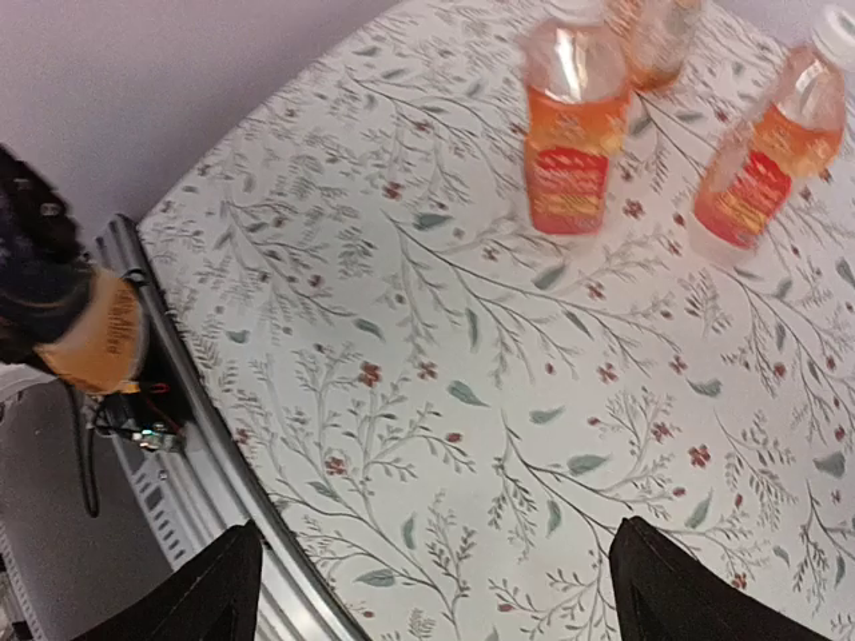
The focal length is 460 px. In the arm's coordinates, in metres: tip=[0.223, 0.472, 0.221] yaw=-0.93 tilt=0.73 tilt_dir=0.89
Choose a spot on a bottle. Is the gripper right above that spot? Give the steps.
Bottle: at (577, 87)
Where the gripper would land: (504, 472)
Error right in the picture ≈ 0.062 m
Error up in the picture ≈ 0.193 m
Picture right, in the arm's axes = (cos(yaw), sin(yaw)) = (cos(-0.93), sin(-0.93)) = (0.598, -0.802)
Picture up, in the arm's axes = (-sin(yaw), cos(yaw)) = (0.802, 0.598)
Move = error right * picture right + error up * picture up = 0.062 * (0.598, -0.802) + 0.193 * (0.802, 0.598) = (0.192, 0.066) m
Target = tip + move = (0.223, 0.472) + (0.192, 0.066) = (0.415, 0.538) m
Distance to move = sqrt(0.192^2 + 0.066^2) = 0.203 m
Lined up (within 0.02 m)? 0.203 >= 0.02, so no
